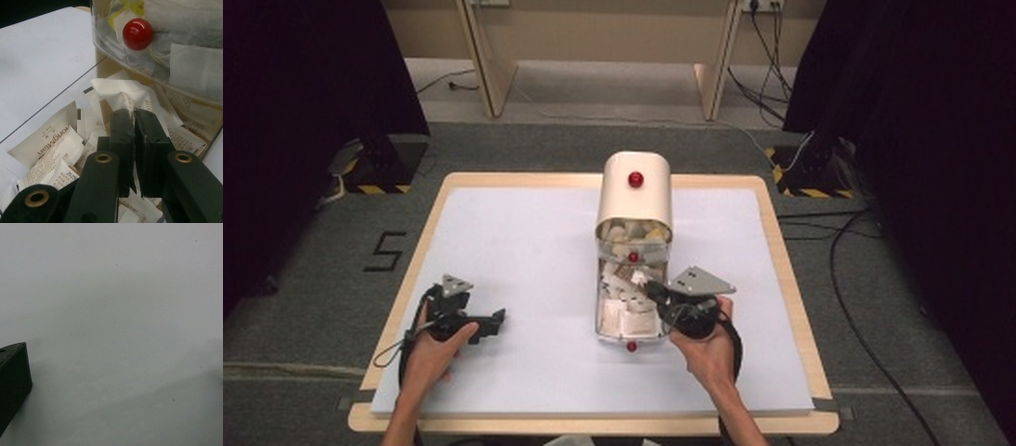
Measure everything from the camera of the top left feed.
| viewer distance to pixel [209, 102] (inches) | 5 |
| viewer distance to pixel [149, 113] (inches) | 4 |
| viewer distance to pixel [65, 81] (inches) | 12 |
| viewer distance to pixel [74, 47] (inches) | 15 |
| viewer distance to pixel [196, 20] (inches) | 4 |
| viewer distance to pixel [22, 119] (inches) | 10 |
